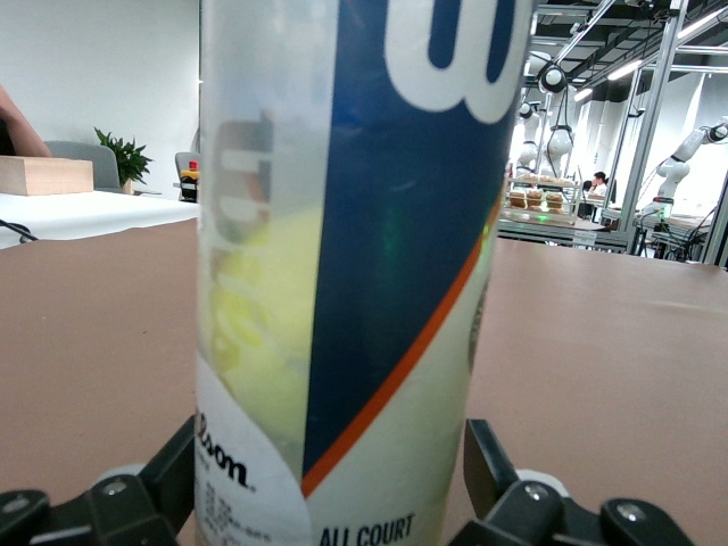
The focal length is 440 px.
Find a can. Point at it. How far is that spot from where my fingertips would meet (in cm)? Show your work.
Where the fingertips would meet: at (339, 444), depth ≈ 16.4 cm
Can: at (357, 116), depth ≈ 7.4 cm
Forward = object depth - fingertip depth = 7.4 - 16.4 = -9.0 cm
Right of the fingertips ≈ 0.9 cm
Down from the fingertips ≈ -8.9 cm
Distance = sqrt(forward^2 + right^2 + down^2) = sqrt((-9.0)^2 + 0.9^2 + (-8.9)^2) = 12.7 cm
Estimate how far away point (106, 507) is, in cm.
9.7
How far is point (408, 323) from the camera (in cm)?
8.7
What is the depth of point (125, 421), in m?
0.25
